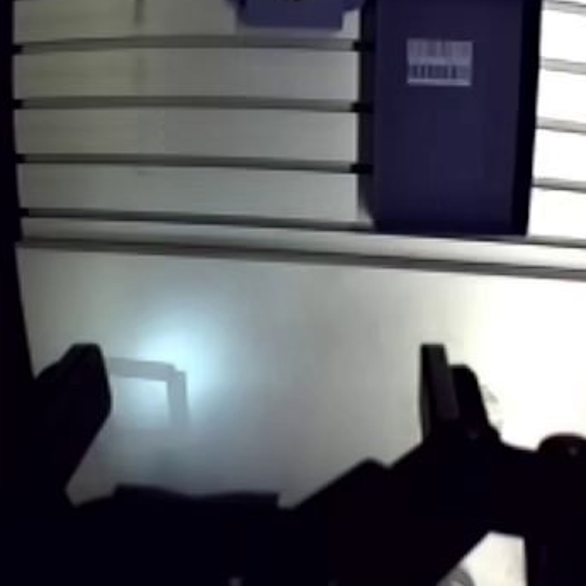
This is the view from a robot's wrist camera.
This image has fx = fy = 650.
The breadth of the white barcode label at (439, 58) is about 5.0 cm.
